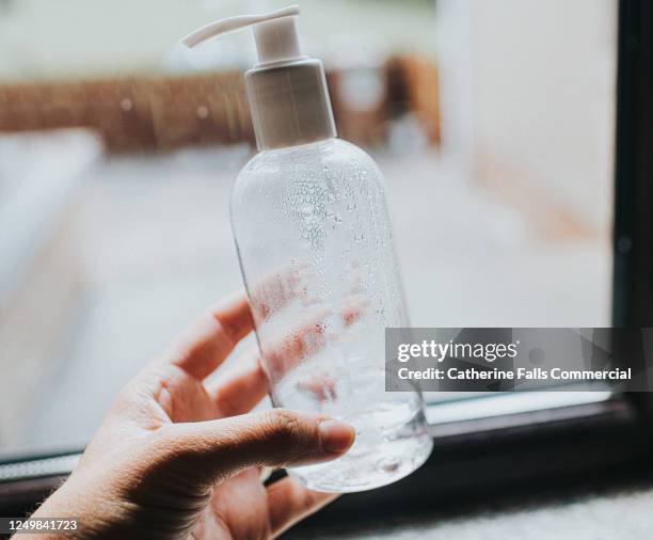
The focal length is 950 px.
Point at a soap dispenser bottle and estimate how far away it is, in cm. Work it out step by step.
Position in the image: (319, 263)
Opposite edges: (264, 15), (370, 485)
Size in pixels = √((370 − 264)² + (485 − 15)²) = 482 px
Real size ≈ 18.0 cm
Depth = focal length × real size / size in pixels = 950 × 18.0 / 482 = 35.5 cm
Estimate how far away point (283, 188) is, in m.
0.344
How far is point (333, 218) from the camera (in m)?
0.350
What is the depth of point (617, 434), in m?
0.415
